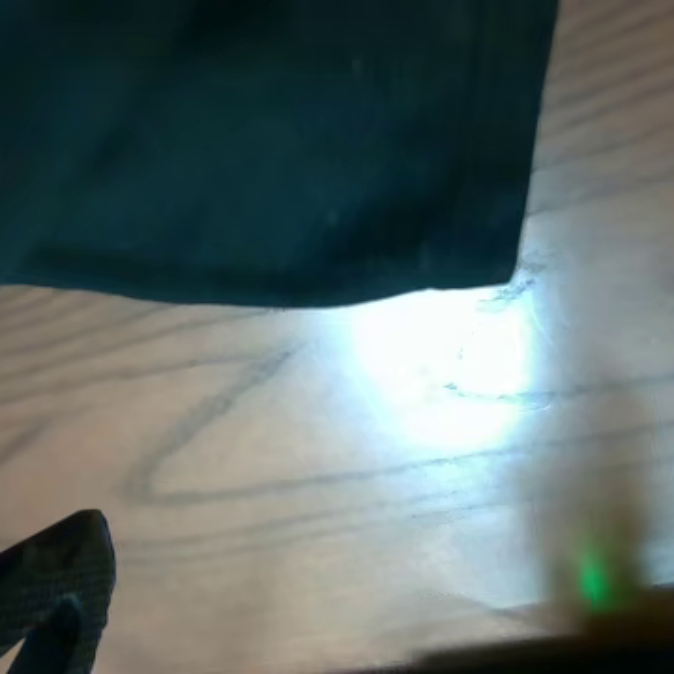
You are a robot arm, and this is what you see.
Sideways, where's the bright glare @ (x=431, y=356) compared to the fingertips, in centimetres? right: 0.8cm
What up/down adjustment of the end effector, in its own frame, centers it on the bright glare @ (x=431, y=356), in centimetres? down: 2.0cm
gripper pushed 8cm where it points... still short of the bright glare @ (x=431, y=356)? yes
